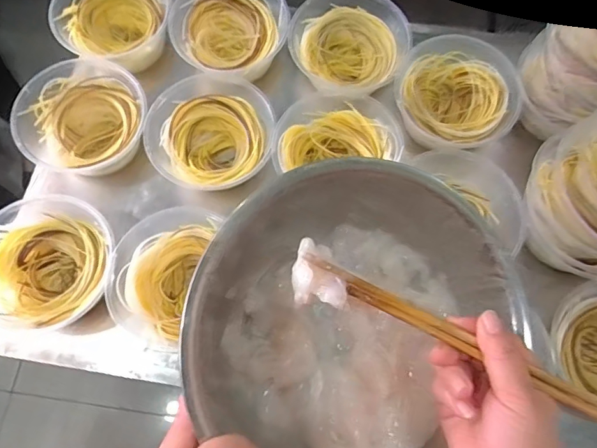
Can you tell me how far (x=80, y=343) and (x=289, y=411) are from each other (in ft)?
1.044

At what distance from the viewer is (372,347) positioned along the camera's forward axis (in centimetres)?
43.5

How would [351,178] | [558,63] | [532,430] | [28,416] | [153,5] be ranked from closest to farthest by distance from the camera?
[532,430] < [351,178] < [558,63] < [153,5] < [28,416]

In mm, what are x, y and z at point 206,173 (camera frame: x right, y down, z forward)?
(-122, -66, 620)

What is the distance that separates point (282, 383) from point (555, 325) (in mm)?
336

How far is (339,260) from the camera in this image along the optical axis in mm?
457

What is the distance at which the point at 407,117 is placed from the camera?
64.5 cm

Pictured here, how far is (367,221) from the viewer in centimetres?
44.6

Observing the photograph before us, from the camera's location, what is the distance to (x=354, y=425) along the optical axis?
16.29 inches

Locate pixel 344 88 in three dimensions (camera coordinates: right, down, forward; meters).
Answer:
(0.065, -0.192, 0.662)

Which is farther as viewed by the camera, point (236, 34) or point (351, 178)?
point (236, 34)

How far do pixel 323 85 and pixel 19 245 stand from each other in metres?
0.454

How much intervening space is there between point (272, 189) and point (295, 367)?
0.558 ft

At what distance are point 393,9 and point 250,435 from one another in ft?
1.875

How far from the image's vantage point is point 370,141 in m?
0.634

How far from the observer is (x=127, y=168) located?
685 mm

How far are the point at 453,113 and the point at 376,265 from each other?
0.330 m

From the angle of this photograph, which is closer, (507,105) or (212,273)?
(212,273)

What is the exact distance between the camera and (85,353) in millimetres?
587

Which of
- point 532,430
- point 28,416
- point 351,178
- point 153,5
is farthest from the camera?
point 28,416

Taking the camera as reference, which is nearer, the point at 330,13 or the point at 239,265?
the point at 239,265

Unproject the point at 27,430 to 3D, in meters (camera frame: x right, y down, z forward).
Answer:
(-0.747, 0.568, 1.287)

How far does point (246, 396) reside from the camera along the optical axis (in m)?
0.401
